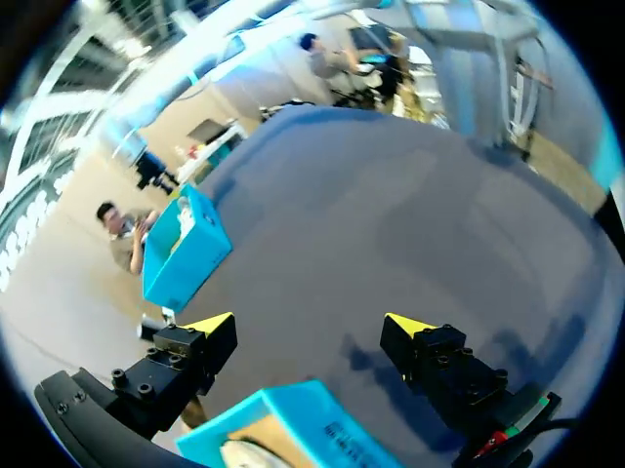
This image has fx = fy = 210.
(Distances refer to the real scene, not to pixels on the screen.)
the spot at <304, 150> / the spot at <342, 100> distance: 2.08 metres
closer to camera (the spot at <342, 100> vs the spot at <202, 273>): The spot at <202, 273>
depth of the spot at <182, 354>: 0.06 metres
the spot at <408, 155> depth from viewpoint: 0.43 metres
range to the spot at <250, 288>: 0.45 metres
viewer distance to the spot at <163, 194>: 2.08 metres
